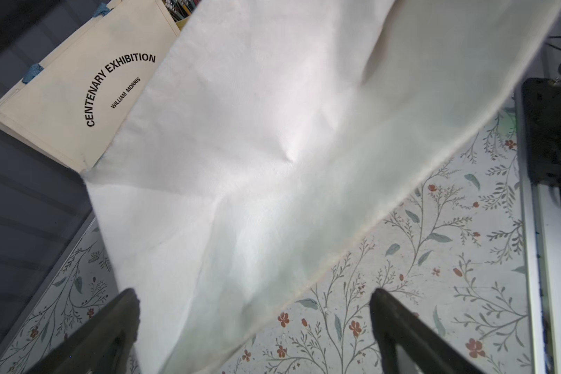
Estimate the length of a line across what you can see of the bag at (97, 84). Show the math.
True size ~ 33.6 cm
Opposite edges: (31, 146), (171, 17)
Apparent size = sqrt((171 - 31)**2 + (146 - 17)**2) = 190 px
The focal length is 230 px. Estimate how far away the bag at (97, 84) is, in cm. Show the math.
Distance from the camera = focal length * true size / apparent size = 230 * 33.6 / 190 = 40.7 cm
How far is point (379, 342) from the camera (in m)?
0.09
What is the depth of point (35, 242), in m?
0.45
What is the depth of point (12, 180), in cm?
40.0
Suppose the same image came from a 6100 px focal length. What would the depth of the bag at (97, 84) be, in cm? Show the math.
Distance from the camera = focal length * true size / apparent size = 6100 * 33.6 / 190 = 1078.7 cm
